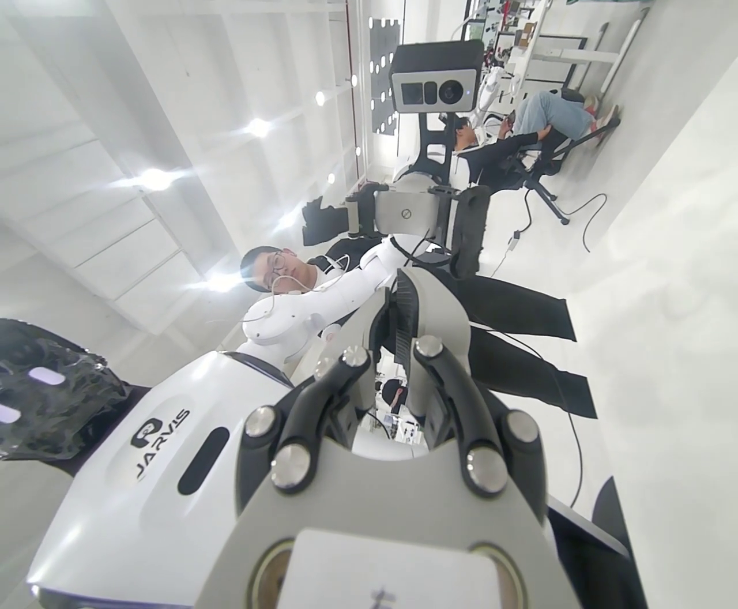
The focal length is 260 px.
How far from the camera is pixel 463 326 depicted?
0.322 ft

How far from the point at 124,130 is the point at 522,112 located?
13.231ft

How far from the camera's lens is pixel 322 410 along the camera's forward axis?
7.1 cm

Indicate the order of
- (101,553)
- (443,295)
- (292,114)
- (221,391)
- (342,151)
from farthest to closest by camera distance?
1. (342,151)
2. (292,114)
3. (221,391)
4. (101,553)
5. (443,295)

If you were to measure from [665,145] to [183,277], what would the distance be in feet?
16.291

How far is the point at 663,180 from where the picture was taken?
0.338 meters

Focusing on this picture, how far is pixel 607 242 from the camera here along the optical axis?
0.419m

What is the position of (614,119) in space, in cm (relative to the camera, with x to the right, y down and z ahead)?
(144.3, -106.8, 166.6)

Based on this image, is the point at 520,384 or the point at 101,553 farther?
the point at 520,384

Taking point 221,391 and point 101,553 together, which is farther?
point 221,391

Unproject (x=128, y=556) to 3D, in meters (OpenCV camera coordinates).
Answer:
(-0.246, 0.255, 0.237)

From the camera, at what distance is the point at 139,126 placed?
290.4 cm

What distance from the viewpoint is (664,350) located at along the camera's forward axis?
279 mm

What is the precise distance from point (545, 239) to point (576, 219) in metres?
0.475

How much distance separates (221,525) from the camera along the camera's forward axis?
0.883 ft

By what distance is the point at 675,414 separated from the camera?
25.2 cm

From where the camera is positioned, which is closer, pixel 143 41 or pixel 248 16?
pixel 143 41

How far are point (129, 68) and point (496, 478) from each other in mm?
4469

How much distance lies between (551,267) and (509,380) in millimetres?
1715

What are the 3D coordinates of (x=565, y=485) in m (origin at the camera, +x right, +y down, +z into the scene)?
(0.870, 0.998, 1.283)

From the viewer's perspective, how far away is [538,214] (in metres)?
2.705

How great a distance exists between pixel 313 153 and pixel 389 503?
19.300ft

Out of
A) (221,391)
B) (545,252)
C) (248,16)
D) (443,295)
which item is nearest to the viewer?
(443,295)
